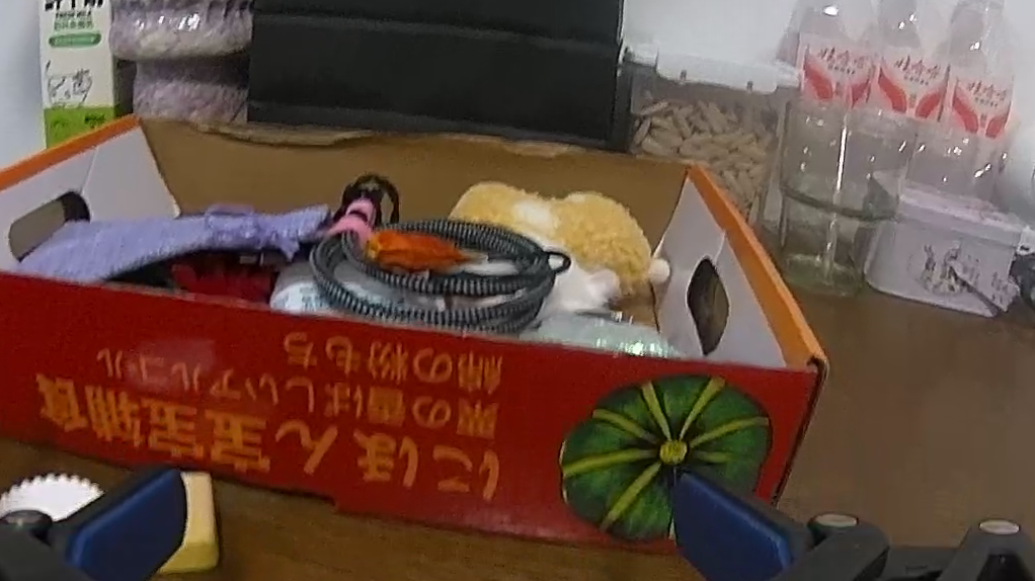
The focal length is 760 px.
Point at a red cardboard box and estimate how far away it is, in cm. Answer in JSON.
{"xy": [484, 432], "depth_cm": 20.8}
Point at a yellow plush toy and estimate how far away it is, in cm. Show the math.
Location: (596, 232)
Endpoints: (479, 183), (669, 272)
Size in the image = √((669 − 479)² + (272 − 183)²) = 210 px
Real size ≈ 10.5 cm
Distance from the camera = focal length × real size / size in the image = 760 × 10.5 / 210 = 38.0 cm
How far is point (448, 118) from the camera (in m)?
0.500
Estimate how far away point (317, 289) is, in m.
0.272
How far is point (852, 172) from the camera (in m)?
0.438
